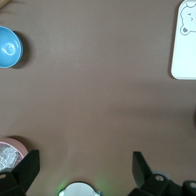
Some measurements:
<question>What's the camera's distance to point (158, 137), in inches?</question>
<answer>25.4</answer>
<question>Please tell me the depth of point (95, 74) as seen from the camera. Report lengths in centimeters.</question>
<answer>59.5</answer>
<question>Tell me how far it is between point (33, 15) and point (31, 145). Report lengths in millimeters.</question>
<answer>512</answer>
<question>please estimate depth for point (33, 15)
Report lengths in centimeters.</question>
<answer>55.5</answer>
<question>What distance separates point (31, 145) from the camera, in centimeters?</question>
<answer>66.6</answer>
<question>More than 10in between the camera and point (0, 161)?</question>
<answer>yep</answer>
